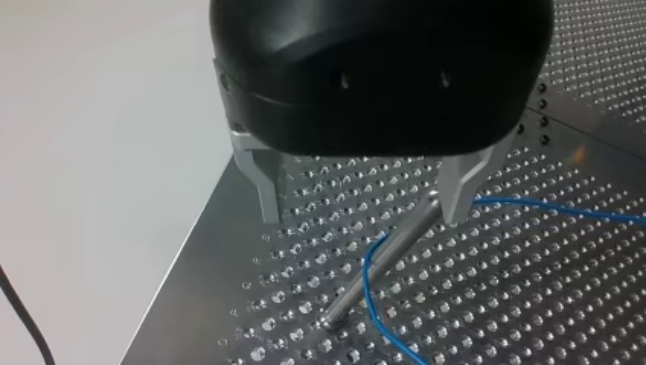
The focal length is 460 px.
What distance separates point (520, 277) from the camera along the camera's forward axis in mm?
387

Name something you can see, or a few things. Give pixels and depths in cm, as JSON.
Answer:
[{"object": "upright post", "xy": [407, 231], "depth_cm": 21.4}]

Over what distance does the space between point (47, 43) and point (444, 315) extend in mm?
382

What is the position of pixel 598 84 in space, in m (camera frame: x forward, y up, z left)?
(0.601, 0.146, -0.349)

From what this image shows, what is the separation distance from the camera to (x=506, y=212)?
424 millimetres

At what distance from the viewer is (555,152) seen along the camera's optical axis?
49.5 cm

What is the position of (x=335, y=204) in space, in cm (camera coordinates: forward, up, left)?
(37.2, -0.6, -0.6)

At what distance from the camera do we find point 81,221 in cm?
30.6

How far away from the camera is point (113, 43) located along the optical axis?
1.306 ft

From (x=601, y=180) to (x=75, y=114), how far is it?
0.502 meters

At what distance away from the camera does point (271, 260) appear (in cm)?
33.0

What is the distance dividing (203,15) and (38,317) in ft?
1.022

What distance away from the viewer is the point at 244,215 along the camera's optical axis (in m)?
0.343

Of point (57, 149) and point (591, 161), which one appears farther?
point (591, 161)

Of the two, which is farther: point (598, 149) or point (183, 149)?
point (598, 149)

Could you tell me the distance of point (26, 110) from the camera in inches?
13.33

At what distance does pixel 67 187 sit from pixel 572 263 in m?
0.411

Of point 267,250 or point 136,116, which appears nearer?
point 267,250
